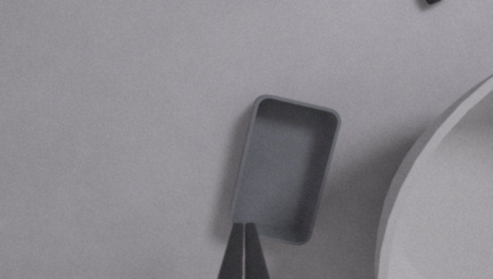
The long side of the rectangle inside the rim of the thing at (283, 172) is 9.5 cm.
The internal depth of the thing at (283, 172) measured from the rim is 2.2 cm.
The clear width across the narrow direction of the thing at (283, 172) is 5.5 cm.
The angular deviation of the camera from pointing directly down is 8 deg.
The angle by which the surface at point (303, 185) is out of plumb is 90 deg.
